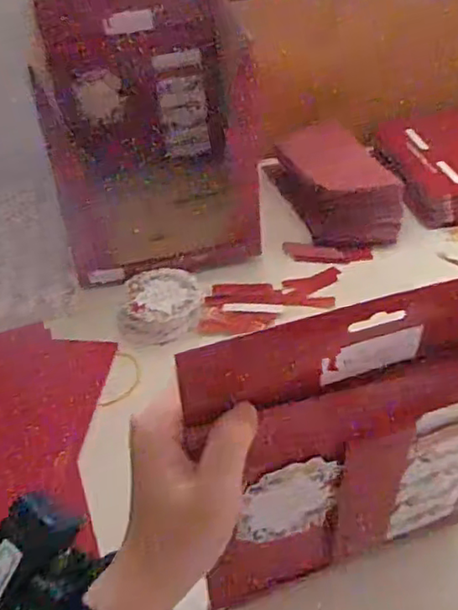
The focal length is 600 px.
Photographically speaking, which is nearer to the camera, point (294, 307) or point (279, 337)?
point (279, 337)

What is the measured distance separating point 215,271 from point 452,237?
28.7 cm

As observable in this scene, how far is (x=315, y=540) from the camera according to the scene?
0.41 meters

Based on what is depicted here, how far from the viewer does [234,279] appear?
0.65 meters

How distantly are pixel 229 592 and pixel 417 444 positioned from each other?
0.506ft

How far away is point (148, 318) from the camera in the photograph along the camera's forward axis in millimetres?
565

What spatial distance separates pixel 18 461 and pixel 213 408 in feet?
0.68

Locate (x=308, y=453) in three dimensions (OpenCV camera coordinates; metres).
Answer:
(0.041, 0.076, 0.313)

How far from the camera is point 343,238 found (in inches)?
27.12

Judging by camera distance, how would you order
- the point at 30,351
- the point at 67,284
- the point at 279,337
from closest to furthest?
the point at 279,337, the point at 30,351, the point at 67,284

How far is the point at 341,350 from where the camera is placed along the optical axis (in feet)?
0.96

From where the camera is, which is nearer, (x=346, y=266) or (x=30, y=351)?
(x=30, y=351)

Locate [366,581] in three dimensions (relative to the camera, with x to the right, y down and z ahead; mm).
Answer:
(90, 181, 404)

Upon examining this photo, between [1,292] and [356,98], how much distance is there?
53.0cm

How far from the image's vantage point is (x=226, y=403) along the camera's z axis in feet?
0.91

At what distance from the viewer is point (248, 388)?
282 mm

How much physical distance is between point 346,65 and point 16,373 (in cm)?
59.3

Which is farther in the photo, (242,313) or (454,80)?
(454,80)

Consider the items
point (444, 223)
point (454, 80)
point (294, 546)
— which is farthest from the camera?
point (454, 80)

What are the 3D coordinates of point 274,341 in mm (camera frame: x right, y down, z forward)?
(22, 17, 285)

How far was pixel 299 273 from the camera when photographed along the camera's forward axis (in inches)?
25.97

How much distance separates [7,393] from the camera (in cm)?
48.1

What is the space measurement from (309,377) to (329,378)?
0.036 ft
